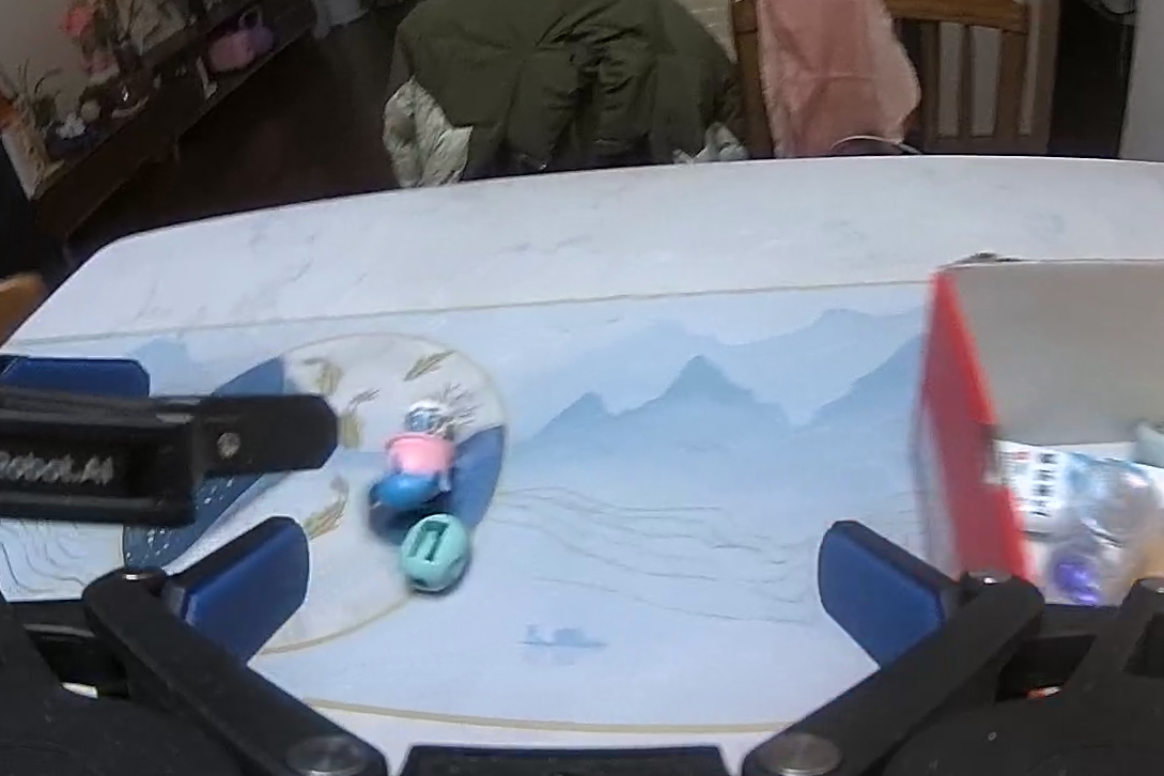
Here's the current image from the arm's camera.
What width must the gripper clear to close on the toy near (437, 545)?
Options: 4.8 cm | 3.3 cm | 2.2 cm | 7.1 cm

3.3 cm

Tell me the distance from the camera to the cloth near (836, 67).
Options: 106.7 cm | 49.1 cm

106.7 cm

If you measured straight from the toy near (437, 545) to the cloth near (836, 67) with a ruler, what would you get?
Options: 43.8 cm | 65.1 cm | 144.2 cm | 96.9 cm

96.9 cm

